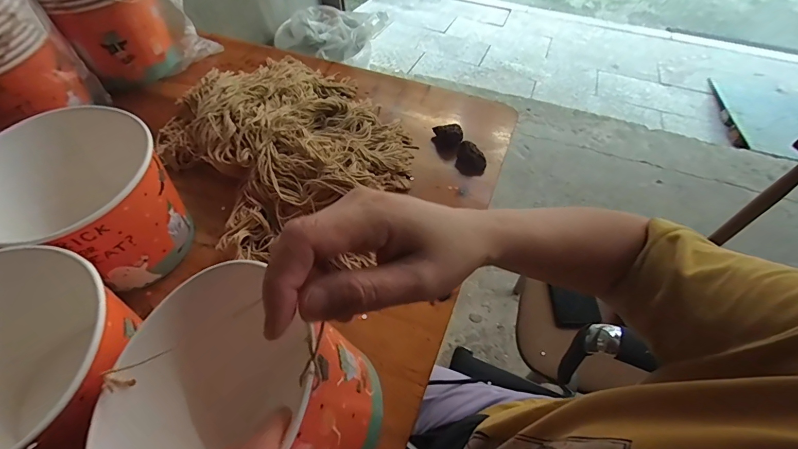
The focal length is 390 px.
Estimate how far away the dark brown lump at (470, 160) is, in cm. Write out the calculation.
Endpoints: (469, 140), (469, 176)
Actual size ~ 4.8 cm
Size in the image = 176 - 140 = 36 px
Depth = focal length * actual size / size in the image = 390 * 4.8 / 36 = 52.0 cm
